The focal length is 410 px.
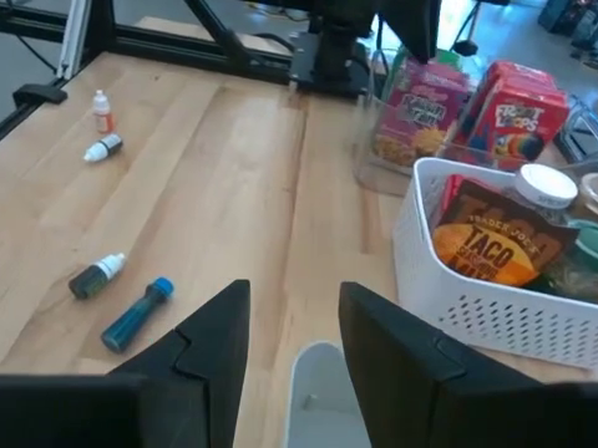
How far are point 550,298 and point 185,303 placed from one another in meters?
0.263

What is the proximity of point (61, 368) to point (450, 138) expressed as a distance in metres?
0.438

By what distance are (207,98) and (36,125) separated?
0.221m

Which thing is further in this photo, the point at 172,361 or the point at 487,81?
the point at 487,81

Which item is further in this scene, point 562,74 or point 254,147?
point 562,74

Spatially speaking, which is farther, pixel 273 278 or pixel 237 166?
pixel 237 166

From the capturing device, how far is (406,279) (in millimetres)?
347

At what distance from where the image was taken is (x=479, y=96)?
1.593 feet

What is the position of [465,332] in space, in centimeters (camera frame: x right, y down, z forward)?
(13.0, 8.6, 32.9)

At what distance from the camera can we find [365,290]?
99 mm

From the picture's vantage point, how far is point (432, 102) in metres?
0.447

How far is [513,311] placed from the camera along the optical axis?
0.299 metres

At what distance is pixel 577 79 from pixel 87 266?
4361mm

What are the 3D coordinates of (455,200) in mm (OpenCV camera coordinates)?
(115, -17, 309)

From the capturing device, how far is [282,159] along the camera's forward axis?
49.1 centimetres

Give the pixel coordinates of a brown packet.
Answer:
(492,243)

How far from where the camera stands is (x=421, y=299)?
1.044 ft

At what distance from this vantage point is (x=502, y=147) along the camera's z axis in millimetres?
475
